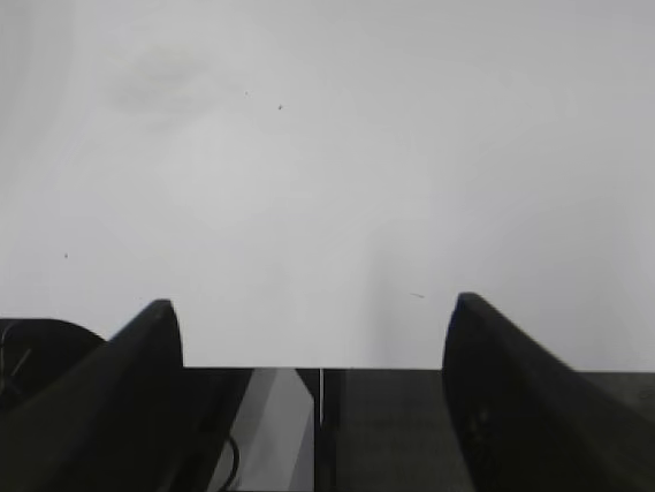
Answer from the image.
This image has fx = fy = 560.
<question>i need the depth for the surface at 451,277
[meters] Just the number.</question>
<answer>0.284</answer>
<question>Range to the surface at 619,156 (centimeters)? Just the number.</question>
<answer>27.4</answer>
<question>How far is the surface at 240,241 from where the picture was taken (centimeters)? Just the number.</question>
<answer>28.6</answer>
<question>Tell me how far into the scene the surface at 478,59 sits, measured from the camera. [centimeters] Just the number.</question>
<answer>27.1</answer>
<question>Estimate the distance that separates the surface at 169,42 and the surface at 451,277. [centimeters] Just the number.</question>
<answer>18.2</answer>
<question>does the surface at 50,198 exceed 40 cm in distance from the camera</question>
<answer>no</answer>
